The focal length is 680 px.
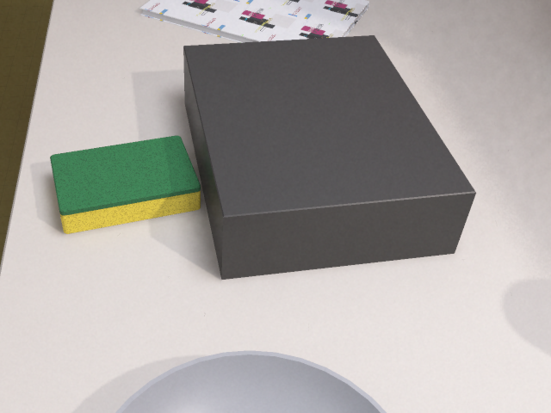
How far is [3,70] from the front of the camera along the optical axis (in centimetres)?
181.9

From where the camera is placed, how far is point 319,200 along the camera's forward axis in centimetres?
47.8

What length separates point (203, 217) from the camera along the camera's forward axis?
1.810ft

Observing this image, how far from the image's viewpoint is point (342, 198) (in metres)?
0.482

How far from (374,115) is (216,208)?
0.159 m

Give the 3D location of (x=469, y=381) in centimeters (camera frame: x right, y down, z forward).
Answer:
(12.8, 11.5, 45.5)

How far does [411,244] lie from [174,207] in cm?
18.8

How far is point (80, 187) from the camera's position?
20.81 inches

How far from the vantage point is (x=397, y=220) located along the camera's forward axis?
50.0 cm

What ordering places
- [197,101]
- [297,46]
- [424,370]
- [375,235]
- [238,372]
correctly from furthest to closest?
[297,46], [197,101], [375,235], [424,370], [238,372]

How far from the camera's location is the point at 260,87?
58.0cm

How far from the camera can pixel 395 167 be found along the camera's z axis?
51.2 centimetres

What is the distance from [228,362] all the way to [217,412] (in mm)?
30

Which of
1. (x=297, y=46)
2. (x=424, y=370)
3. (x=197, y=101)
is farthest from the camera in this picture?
(x=297, y=46)

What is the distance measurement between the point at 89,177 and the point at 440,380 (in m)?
0.303

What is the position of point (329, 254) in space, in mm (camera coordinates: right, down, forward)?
(40, 35, 509)

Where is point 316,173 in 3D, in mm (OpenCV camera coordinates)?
(30, -24, 500)

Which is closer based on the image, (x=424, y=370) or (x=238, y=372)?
(x=238, y=372)

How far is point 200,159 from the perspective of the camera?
0.572 metres

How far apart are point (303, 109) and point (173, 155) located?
0.114 meters

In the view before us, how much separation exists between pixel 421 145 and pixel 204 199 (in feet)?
0.592
